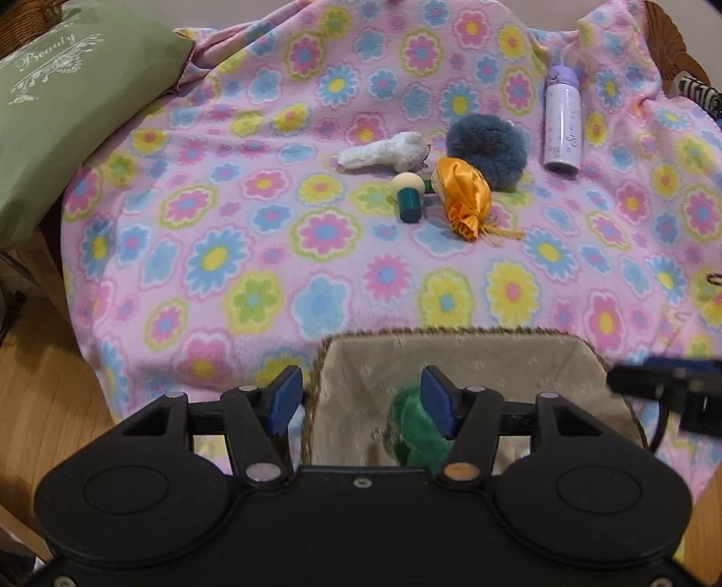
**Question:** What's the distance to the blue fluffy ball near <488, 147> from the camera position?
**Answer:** 37.2 cm.

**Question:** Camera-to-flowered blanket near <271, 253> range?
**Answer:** 30.0 cm.

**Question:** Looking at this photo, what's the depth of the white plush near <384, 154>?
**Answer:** 38.0 cm.

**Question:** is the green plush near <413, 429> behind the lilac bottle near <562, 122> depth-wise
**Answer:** No.

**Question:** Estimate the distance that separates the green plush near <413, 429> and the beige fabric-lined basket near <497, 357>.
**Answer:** 9.2 cm.

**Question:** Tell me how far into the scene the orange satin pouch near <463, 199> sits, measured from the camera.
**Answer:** 31.0 cm.

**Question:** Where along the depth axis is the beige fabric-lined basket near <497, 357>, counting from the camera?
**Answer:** 25.7 cm.

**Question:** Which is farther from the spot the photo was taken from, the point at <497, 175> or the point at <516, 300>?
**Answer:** The point at <497, 175>.

